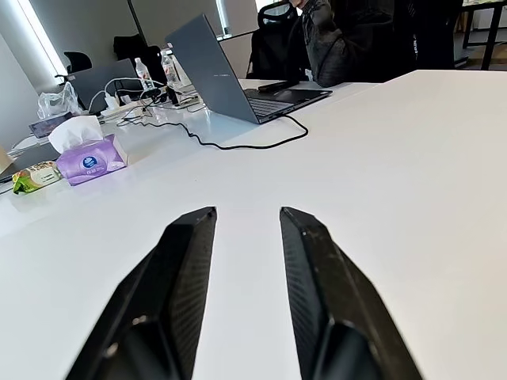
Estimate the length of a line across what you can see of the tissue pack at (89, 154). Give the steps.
True span ≈ 7.7 cm
Edges: (85, 143), (97, 176)
Apparent span = sqrt((97 - 85)^2 + (176 - 143)^2) = 35 px
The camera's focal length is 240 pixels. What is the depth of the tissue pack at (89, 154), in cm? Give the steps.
Depth = focal length * true span / apparent span = 240 * 7.7 / 35 = 52.8 cm
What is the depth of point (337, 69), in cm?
75.2
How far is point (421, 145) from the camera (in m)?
0.351
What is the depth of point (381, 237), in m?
0.228
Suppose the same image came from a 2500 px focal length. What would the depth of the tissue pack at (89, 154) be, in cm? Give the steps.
Depth = focal length * true span / apparent span = 2500 * 7.7 / 35 = 550.0 cm
